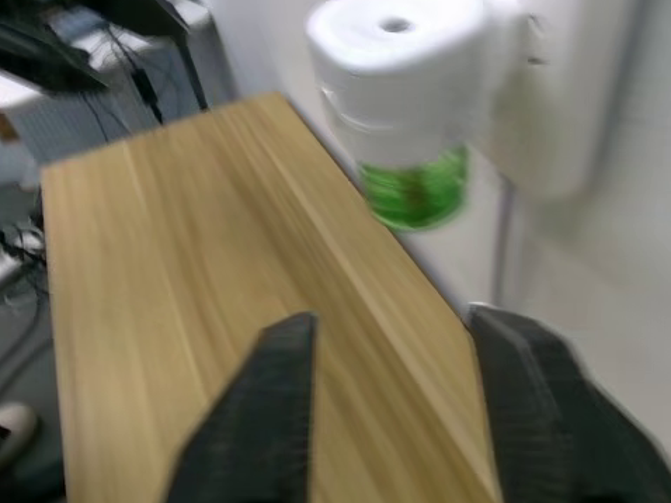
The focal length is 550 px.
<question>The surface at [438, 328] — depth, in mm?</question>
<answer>I'd say 383 millimeters.</answer>
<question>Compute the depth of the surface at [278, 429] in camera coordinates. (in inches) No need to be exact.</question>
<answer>About 3 inches.</answer>
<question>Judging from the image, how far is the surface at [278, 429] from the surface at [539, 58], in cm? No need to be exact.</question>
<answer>My estimate is 15 centimeters.</answer>
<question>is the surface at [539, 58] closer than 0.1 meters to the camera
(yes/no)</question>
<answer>No</answer>
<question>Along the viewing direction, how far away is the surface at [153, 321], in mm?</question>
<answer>I'd say 426 millimeters.</answer>
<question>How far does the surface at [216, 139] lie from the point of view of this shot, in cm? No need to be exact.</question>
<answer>Its depth is about 60 centimeters.</answer>
